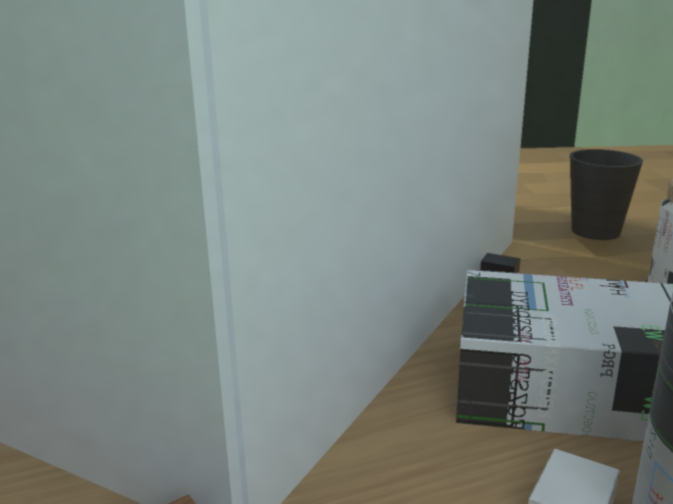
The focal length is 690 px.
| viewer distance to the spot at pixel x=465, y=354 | 40.4 centimeters |
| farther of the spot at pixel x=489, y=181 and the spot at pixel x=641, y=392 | The spot at pixel x=489, y=181 |
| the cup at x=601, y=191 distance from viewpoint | 68.0 centimeters |
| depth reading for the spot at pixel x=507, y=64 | 57.7 centimeters |
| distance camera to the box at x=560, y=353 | 39.1 centimeters |
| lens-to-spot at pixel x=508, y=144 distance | 62.3 centimeters |
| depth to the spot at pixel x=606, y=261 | 65.4 centimeters |
